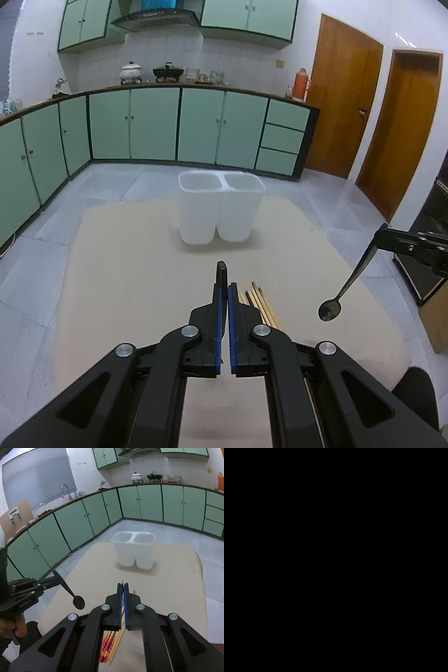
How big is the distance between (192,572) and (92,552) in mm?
503

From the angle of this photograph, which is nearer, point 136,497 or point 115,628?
point 115,628

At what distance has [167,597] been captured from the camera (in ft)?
0.94

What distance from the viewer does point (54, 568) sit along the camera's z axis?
58.88 inches

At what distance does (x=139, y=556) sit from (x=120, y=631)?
262 mm

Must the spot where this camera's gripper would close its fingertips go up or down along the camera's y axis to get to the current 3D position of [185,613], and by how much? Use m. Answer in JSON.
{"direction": "down", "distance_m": 0.122}

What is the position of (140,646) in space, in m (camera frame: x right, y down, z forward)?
(0.067, 0.229, 0.202)

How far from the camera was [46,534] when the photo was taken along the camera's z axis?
1251 mm

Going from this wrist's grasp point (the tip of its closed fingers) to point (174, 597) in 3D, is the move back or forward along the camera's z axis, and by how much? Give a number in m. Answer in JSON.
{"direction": "forward", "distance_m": 0.152}

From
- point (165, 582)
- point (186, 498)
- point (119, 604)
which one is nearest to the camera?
point (119, 604)

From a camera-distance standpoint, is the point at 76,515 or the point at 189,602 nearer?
the point at 189,602

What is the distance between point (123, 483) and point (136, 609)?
2.87 metres

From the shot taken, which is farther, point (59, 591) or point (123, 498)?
point (123, 498)

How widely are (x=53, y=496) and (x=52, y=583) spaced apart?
6.784 ft

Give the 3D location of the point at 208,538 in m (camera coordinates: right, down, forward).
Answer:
(1.498, -0.360, 1.128)

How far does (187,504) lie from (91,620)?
1.81m

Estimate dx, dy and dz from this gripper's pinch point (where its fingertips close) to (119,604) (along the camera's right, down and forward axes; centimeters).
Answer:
(-0.8, 0.1, -4.1)

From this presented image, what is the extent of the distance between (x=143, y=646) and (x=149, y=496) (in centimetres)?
196.6

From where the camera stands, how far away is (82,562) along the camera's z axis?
1.769ft

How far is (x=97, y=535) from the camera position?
1941 mm

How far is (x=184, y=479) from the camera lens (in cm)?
119.1

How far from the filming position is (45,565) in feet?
4.47

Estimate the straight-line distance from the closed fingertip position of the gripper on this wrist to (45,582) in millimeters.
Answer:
158

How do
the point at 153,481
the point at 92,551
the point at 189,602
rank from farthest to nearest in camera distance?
the point at 153,481, the point at 92,551, the point at 189,602

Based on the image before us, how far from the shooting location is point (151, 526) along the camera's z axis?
1.74 m

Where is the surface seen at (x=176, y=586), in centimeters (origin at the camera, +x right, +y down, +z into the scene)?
(21.9, 8.9, 30.5)

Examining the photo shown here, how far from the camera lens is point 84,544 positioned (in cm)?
179.9
